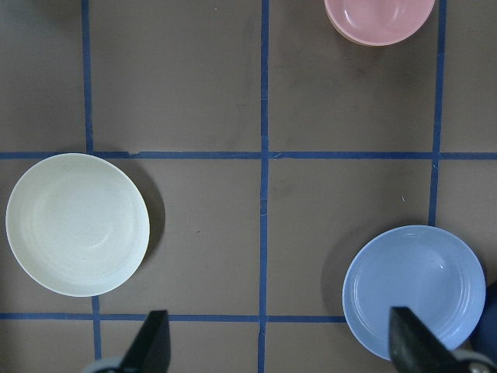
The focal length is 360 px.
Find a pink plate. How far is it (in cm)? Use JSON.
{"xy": [368, 22], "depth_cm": 47.9}
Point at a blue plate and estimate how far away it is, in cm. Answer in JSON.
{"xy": [418, 267], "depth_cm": 51.5}
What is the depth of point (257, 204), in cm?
51.5
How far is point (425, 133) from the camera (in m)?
0.50
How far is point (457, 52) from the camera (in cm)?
48.7
